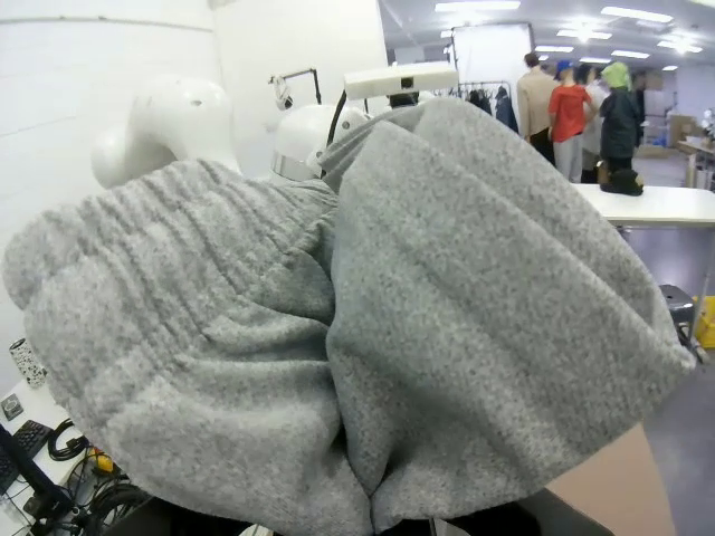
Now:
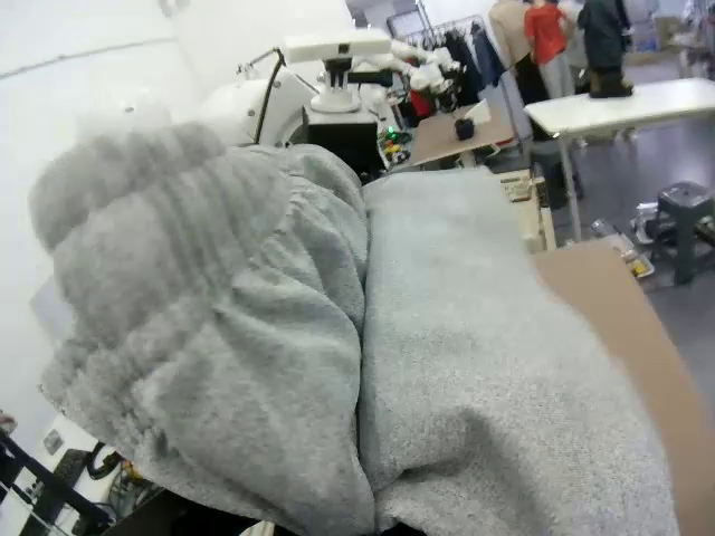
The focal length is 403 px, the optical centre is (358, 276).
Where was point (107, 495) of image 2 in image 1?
[67, 479]
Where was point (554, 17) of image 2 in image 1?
[580, 99]
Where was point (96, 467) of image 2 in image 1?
[58, 448]
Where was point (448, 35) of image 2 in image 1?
[474, 93]
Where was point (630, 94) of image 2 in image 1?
[639, 193]
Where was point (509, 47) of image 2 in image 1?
[529, 119]
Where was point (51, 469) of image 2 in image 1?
[12, 435]
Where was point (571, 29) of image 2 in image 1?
[592, 114]
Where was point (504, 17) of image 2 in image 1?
[531, 89]
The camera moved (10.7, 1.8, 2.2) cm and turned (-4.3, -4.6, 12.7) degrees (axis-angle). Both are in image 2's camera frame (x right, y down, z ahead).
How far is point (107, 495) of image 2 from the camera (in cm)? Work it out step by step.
In image 1: (67, 479)
Lens distortion: too large to triangulate
Depth by eye ≈ 75.2 cm
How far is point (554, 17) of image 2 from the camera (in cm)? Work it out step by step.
In image 1: (580, 99)
Lens distortion: too large to triangulate
Depth by eye ≈ 280.8 cm
